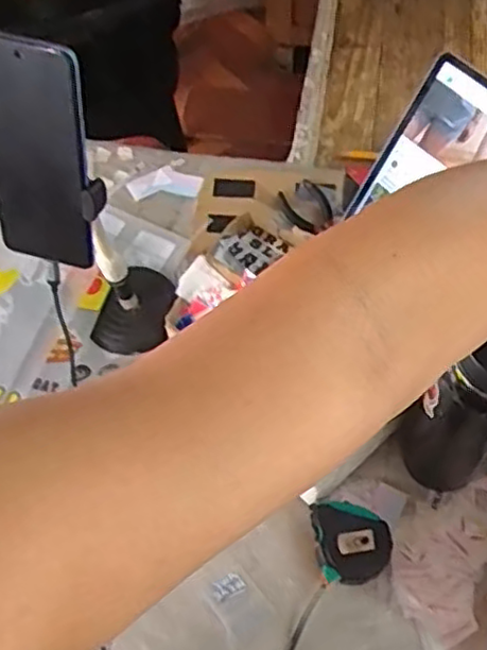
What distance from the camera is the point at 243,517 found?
0.246 metres

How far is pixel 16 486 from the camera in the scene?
205 millimetres

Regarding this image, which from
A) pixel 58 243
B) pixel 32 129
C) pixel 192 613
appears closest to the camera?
pixel 32 129

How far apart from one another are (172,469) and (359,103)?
0.885 m

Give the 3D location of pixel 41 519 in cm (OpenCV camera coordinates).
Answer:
(-5.7, 5.6, 20.3)

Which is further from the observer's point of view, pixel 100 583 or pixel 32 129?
pixel 32 129

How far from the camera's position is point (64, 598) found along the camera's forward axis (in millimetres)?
205

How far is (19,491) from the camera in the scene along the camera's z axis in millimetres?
205

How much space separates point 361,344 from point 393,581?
1.476ft

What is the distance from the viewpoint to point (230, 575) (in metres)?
0.657

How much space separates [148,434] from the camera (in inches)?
9.07

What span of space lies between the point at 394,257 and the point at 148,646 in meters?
0.500

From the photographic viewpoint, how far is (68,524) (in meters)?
0.207

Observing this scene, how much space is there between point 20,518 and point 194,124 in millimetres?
2239

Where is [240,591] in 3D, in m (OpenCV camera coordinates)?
(-0.002, 0.254, 0.652)

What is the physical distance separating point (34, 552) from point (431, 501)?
55.4cm

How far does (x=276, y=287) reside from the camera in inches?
10.86

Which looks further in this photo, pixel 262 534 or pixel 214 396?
pixel 262 534

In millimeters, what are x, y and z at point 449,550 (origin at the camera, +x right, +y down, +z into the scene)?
(201, 220, 650)

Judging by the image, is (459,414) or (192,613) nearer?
(459,414)

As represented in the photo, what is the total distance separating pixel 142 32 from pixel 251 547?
3.525 feet

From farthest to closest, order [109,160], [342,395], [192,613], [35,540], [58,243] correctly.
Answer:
[109,160] > [192,613] > [58,243] > [342,395] > [35,540]

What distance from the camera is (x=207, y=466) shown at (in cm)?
23.3
